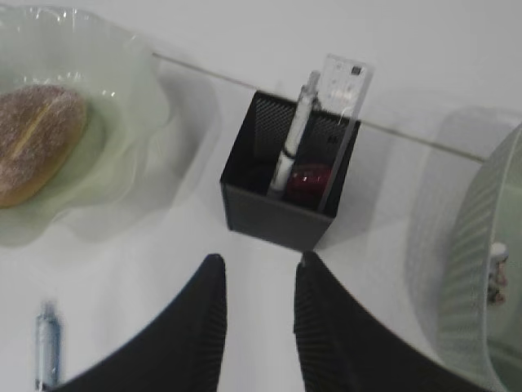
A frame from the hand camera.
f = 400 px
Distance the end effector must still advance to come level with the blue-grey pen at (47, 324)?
Roughly 5.2 in.
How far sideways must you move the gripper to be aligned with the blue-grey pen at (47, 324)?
6.1 in to the left, roughly.
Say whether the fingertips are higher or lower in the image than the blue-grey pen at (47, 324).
The fingertips are higher in the image.
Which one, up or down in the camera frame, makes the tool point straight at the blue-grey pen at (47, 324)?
Head down to aim at the blue-grey pen at (47, 324).
